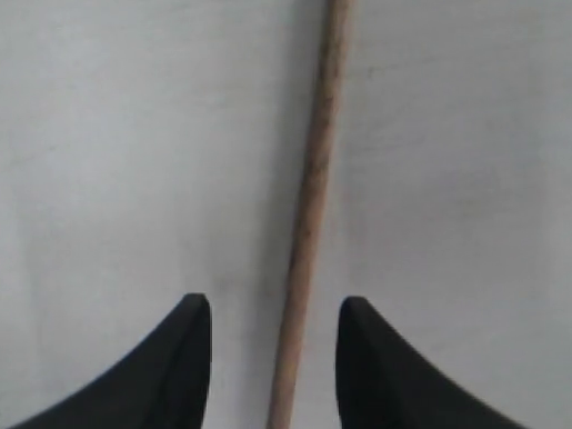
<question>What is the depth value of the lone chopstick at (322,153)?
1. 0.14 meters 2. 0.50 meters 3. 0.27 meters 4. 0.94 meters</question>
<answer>1</answer>
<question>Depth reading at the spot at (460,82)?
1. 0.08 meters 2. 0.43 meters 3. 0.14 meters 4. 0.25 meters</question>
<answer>3</answer>
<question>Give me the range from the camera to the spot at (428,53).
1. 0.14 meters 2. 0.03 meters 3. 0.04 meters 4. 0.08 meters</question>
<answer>1</answer>
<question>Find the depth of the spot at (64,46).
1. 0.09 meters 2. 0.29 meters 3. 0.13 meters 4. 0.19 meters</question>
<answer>3</answer>
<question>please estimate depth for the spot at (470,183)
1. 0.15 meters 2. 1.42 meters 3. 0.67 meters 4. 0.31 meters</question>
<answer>1</answer>
